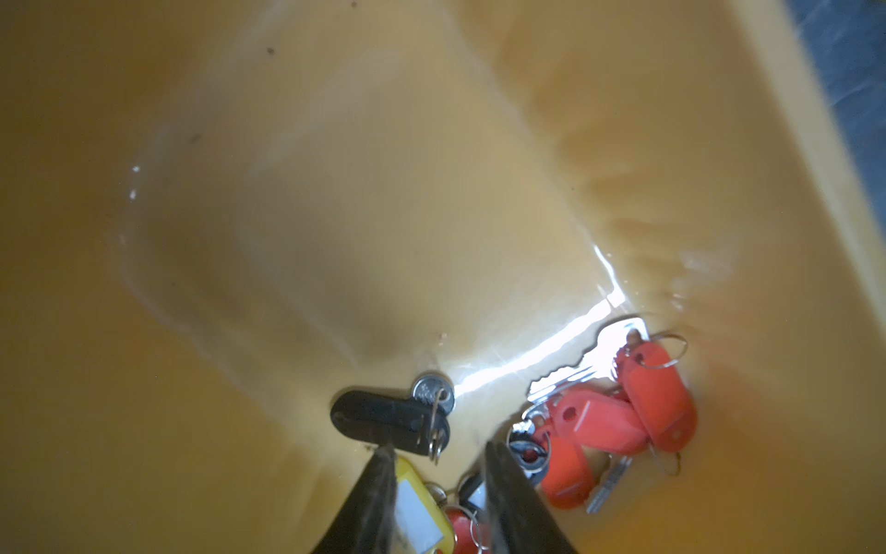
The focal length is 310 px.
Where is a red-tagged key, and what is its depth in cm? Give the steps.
Location: (660, 397)
Endpoints: (634, 409), (682, 383)
Size in the image = √((682 - 634)² + (409 - 383)²) = 55 px
Physical size ≈ 2.3 cm
Depth = focal length × physical size / size in the image = 310 × 2.3 / 55 = 13.0 cm
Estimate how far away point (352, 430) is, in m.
0.127
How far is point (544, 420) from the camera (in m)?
0.131
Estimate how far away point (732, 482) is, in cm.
11.6
